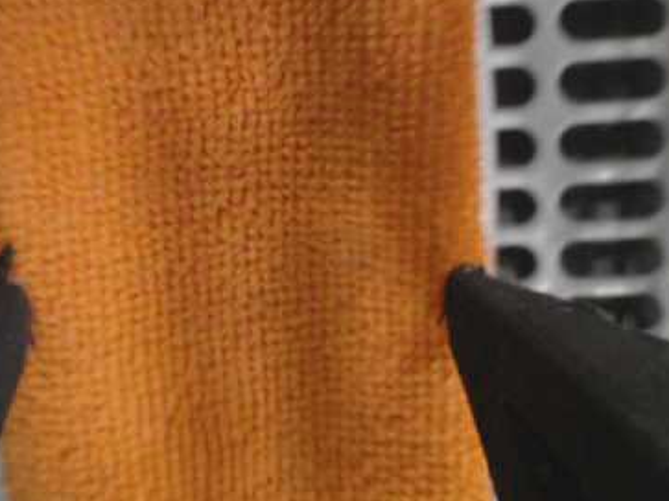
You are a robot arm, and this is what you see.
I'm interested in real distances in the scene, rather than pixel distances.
> How far are pixel column 105, row 378 and pixel column 212, row 326 from each other? Use a full sentence.
Taking depth into account, pixel column 105, row 378 and pixel column 212, row 326 are 1.7 centimeters apart.
> What's the length of the vector from the cloth at column 227, row 220 to pixel column 421, row 282? Use a full sentence. If it isn't there, say 'unknown'.
The distance from the cloth at column 227, row 220 to pixel column 421, row 282 is 3.0 centimeters.
> How far does pixel column 601, row 91 lie from the point of view of this shot? Use a full sentence.
From the viewpoint of this photo, pixel column 601, row 91 is 26.3 centimeters away.
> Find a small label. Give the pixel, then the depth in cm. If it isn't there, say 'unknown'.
unknown
